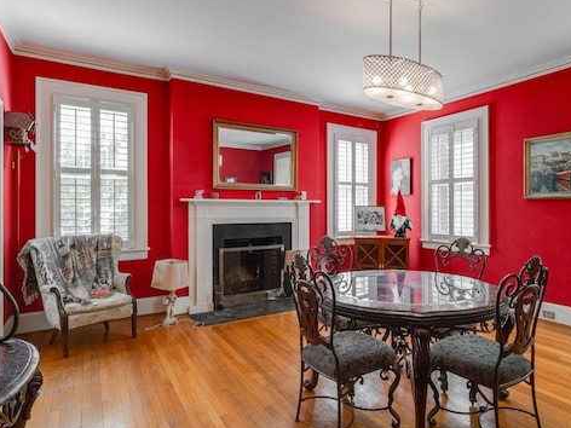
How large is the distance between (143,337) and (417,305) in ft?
9.41

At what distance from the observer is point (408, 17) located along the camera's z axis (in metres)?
3.07

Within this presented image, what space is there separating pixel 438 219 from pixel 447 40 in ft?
8.39

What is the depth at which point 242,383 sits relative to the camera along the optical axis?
2.83 metres

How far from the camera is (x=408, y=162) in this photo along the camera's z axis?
18.7ft

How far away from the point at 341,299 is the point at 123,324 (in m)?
3.04

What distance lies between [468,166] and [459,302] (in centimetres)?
327

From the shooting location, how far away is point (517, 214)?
168 inches

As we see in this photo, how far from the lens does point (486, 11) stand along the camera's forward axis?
9.51 feet

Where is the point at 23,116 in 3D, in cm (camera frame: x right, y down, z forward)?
(-231, -87, 368)

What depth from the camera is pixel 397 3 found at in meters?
2.86

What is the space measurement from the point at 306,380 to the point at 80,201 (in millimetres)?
3130

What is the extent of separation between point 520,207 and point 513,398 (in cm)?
258

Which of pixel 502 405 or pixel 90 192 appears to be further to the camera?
pixel 90 192

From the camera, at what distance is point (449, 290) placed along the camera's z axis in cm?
242

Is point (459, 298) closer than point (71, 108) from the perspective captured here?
Yes

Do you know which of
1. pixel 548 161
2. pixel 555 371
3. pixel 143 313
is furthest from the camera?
pixel 143 313

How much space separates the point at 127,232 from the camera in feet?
14.9

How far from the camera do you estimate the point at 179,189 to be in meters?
4.65

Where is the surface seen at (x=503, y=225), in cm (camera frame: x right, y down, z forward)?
(267, 14, 442)

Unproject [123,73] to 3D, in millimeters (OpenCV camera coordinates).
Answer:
(-1786, -1579, 4512)

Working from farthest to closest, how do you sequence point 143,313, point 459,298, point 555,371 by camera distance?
point 143,313 → point 555,371 → point 459,298

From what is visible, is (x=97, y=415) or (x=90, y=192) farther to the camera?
(x=90, y=192)
